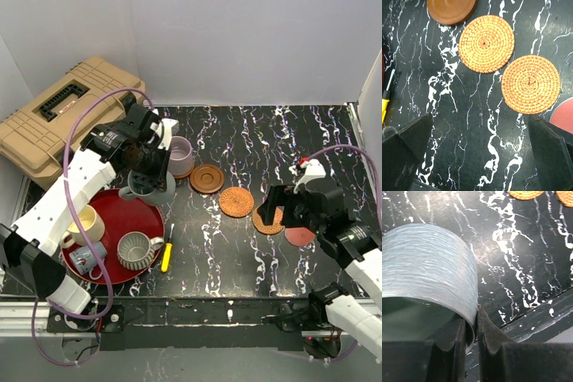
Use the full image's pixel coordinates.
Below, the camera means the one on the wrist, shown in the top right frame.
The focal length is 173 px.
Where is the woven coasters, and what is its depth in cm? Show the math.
Location: (531, 84)
Edge pixels: (501, 84), (560, 84)
Apparent span = 560 - 501 = 59 px
True span ~ 9.7 cm
Distance from the camera = focal length * true span / apparent span = 173 * 9.7 / 59 = 28.4 cm
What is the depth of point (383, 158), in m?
0.081
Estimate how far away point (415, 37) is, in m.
0.368
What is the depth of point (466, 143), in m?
0.323
